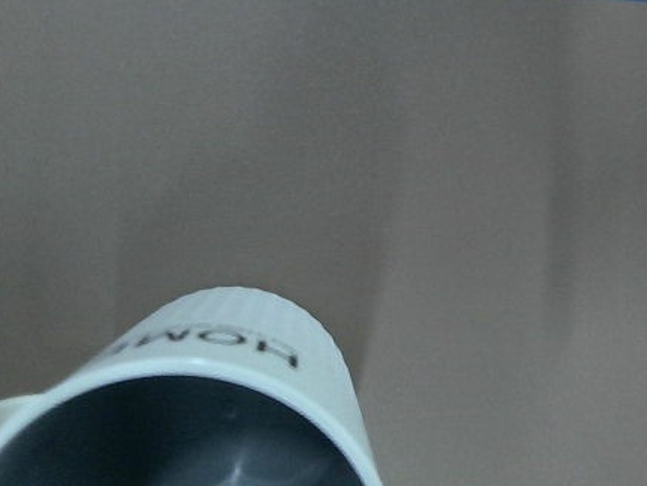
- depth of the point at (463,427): 23.0 centimetres.
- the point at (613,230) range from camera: 22.3 centimetres.
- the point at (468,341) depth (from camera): 22.7 centimetres.
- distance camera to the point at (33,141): 21.7 centimetres.
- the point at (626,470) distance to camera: 23.2 centimetres.
